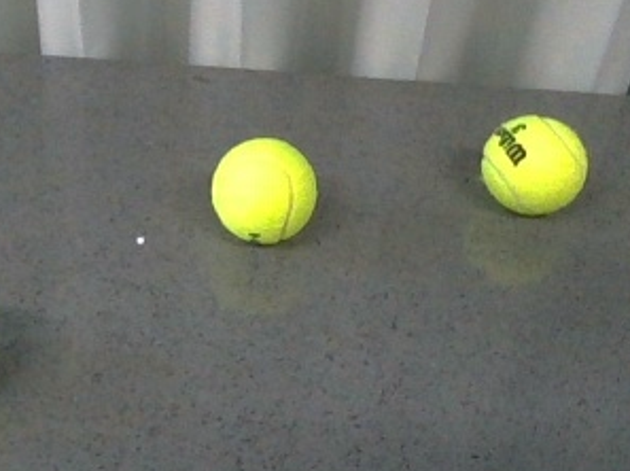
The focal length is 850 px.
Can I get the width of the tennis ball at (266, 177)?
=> 6.6 cm.
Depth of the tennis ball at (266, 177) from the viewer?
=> 52.3 cm.
